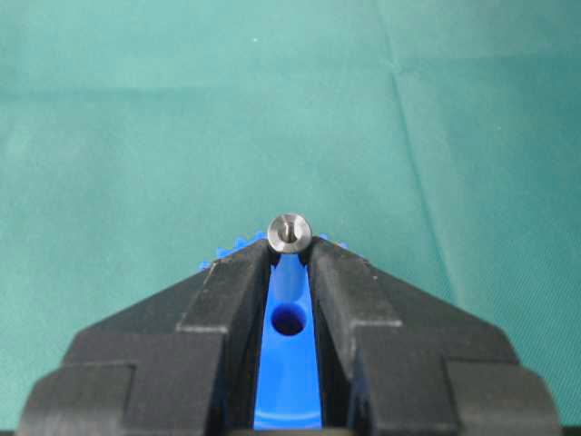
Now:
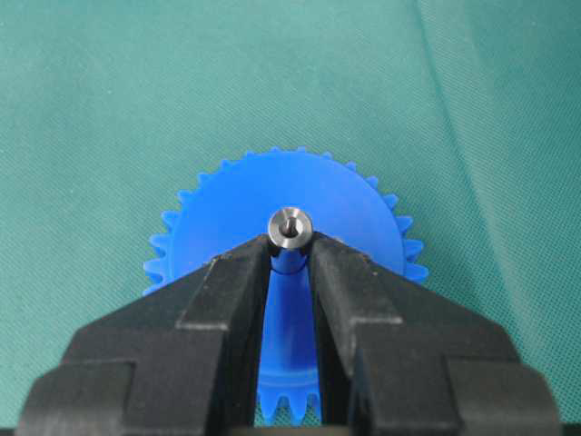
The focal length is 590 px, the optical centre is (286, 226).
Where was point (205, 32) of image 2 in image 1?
[224, 127]
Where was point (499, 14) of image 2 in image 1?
[471, 120]
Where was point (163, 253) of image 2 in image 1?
hidden
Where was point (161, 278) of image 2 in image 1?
hidden
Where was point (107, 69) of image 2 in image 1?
[141, 157]
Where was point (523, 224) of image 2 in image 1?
[486, 299]
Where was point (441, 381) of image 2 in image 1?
on the gripper
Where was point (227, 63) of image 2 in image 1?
[241, 154]
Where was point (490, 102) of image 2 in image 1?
[461, 194]
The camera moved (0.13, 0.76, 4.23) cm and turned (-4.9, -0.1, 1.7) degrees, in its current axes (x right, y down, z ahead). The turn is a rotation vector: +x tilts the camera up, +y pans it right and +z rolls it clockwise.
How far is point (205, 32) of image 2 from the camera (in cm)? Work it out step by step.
Match in image 1: (224, 127)
Lens distortion: small
With the camera's turn undone = (224, 127) rotated by (4.9, 0.1, -1.7) degrees = (220, 76)
Disparity in y = 76 - 32 = 44 px
Pixels from centre = 76 - 226 = -150 px
Depth = (focal length · move down - pixels from centre · move ahead) / disparity = (590 · 0.76 - (-150) · 4.23) / 44 = (448.4 - (-634.5)) / 44 = 1082.9 / 44 = 24.6 cm
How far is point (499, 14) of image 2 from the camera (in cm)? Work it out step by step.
Match in image 1: (471, 120)
Lens distortion: small
With the camera's turn undone = (471, 120) rotated by (4.9, 0.1, -1.7) degrees = (472, 61)
Disparity in y = 61 - 14 = 47 px
Pixels from centre = 61 - 226 = -165 px
Depth = (focal length · move down - pixels from centre · move ahead) / disparity = (590 · 0.76 - (-165) · 4.23) / 47 = (448.4 - (-697.95)) / 47 = 1146.35 / 47 = 24.4 cm
